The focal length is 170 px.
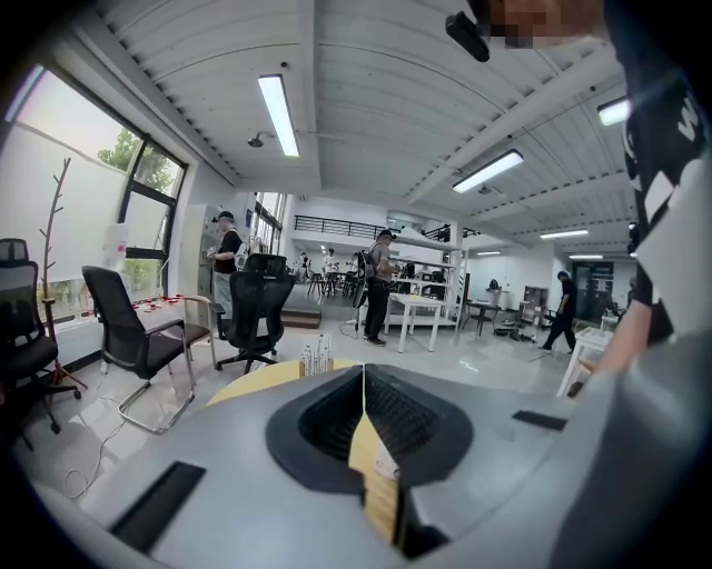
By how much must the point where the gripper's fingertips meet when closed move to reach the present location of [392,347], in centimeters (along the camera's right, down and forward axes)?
(49.2, 92.3, 231.8)

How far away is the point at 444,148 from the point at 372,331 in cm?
289.6

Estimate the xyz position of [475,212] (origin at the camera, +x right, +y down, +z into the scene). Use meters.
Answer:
(2.957, -1.796, 3.582)

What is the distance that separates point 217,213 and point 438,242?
4.281 metres

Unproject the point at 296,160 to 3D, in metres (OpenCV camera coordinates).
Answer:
(-1.114, -2.187, 2.489)

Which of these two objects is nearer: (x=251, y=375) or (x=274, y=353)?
(x=251, y=375)

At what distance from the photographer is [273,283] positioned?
3.908 feet

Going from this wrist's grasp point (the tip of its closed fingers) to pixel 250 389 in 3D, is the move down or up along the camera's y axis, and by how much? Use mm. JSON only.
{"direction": "down", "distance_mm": 226}

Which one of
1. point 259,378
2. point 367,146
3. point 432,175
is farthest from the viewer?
point 432,175

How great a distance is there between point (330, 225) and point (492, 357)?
16.207 feet

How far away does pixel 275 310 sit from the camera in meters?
1.320

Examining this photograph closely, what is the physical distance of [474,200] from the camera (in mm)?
3020

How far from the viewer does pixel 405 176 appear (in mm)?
2737

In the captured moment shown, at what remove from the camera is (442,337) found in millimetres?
2976

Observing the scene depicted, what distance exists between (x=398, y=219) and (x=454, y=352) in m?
4.154

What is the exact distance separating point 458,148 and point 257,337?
3.256m

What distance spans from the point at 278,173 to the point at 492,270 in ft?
22.102

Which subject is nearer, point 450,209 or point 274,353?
point 274,353

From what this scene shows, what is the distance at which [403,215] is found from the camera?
197.11 inches

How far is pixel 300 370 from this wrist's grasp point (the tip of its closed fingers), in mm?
429

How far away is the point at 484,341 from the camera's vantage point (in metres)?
2.811

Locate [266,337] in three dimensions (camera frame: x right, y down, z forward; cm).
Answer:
(-78.7, 46.1, 128.2)

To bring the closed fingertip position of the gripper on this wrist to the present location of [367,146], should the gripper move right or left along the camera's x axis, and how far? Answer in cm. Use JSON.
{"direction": "right", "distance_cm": 11.7}

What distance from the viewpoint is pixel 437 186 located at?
2850mm

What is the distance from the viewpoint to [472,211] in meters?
3.573

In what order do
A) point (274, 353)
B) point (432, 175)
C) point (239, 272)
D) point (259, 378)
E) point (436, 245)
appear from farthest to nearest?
1. point (436, 245)
2. point (432, 175)
3. point (274, 353)
4. point (239, 272)
5. point (259, 378)
